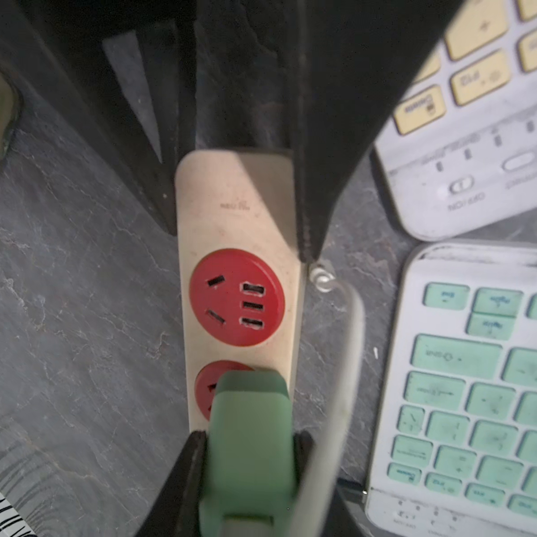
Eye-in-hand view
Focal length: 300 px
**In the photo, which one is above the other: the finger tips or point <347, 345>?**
Point <347, 345>.

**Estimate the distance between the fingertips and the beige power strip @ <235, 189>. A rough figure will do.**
About 8 centimetres.

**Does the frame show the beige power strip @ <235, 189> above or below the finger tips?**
Above.

